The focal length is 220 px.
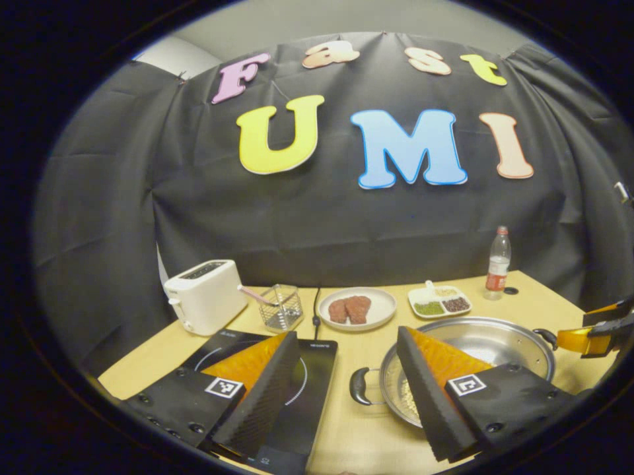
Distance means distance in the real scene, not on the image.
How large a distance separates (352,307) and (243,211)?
527 mm

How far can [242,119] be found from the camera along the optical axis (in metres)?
0.697

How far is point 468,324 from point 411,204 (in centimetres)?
42.9

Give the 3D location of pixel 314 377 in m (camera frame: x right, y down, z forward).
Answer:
(-0.013, 0.251, 0.265)

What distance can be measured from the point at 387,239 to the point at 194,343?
66.3 centimetres

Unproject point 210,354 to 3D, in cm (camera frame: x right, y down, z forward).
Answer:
(-22.3, 26.1, 32.2)

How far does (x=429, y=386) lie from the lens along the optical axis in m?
0.061

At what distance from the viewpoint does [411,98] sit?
54.2cm

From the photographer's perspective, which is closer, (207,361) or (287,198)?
(207,361)

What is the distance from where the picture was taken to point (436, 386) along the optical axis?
0.193 feet

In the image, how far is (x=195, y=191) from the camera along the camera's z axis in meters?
0.772

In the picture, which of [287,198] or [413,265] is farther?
[287,198]

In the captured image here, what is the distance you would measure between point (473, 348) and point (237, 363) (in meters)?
0.380

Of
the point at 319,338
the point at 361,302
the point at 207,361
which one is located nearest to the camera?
the point at 207,361

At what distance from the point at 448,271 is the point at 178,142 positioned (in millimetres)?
1319

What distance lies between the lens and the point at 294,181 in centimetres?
67.8

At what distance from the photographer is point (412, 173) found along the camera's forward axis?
582mm

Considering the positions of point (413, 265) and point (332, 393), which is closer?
point (332, 393)

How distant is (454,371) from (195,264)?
0.984m

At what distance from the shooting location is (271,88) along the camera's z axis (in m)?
0.658

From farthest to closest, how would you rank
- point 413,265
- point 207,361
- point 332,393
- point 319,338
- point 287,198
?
point 287,198, point 413,265, point 319,338, point 207,361, point 332,393

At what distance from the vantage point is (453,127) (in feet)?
1.682

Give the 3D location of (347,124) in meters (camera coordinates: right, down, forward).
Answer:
(0.091, -0.434, 0.612)
